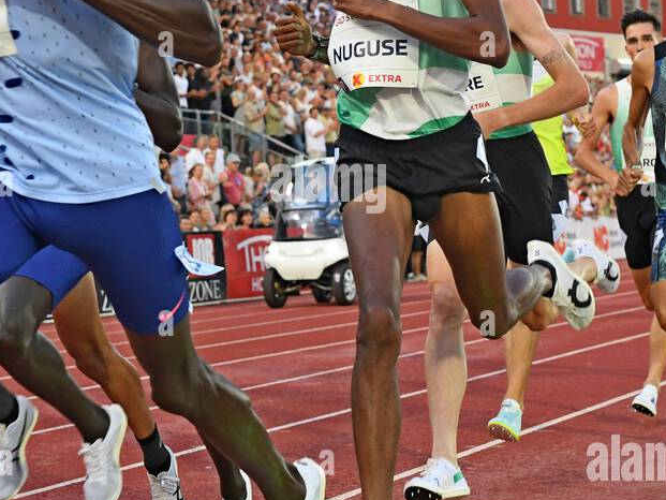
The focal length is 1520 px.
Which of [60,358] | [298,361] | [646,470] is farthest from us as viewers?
[298,361]

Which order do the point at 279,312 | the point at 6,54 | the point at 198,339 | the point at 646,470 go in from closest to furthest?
the point at 6,54 < the point at 646,470 < the point at 198,339 < the point at 279,312

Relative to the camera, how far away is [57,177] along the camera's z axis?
3834mm

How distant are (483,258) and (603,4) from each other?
75.7 metres

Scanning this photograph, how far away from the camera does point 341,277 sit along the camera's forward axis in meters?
19.7

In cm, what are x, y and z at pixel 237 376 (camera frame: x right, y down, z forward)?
(-73, 96, 1162)

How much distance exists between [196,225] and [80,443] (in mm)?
13258

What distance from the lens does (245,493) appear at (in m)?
5.00

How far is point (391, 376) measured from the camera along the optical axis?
477cm

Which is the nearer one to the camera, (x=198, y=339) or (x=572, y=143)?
(x=198, y=339)

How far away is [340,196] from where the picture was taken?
5151mm

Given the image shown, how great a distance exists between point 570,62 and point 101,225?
3.43 meters

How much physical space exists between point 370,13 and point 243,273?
17.6 meters

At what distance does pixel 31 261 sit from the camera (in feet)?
17.8

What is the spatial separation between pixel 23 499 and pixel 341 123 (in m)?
2.44

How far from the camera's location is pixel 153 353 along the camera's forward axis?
413 cm

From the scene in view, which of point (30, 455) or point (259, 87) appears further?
point (259, 87)

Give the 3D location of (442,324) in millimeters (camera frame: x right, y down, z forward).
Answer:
(452, 308, 6298)

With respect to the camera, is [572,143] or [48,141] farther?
[572,143]

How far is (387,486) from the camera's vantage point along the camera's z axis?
4637mm

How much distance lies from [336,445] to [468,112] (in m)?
3.13

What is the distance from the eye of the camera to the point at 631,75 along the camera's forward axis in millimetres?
8231

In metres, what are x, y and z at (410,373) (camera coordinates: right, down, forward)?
(0.57, 0.91, 11.20)
